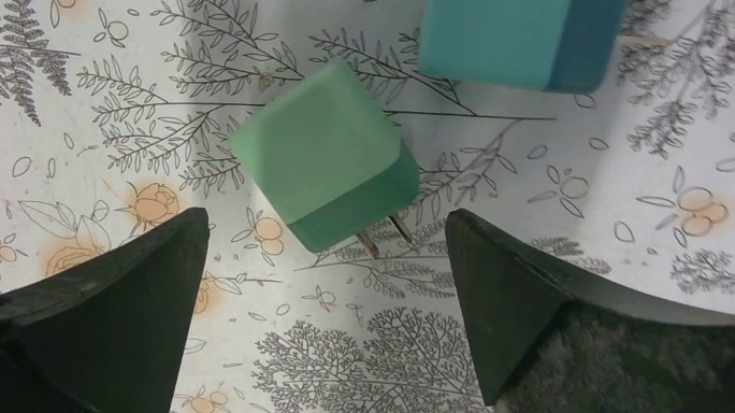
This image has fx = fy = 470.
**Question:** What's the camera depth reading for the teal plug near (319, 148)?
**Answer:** Approximately 13.1 centimetres.

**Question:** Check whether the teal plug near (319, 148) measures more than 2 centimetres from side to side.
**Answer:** Yes.

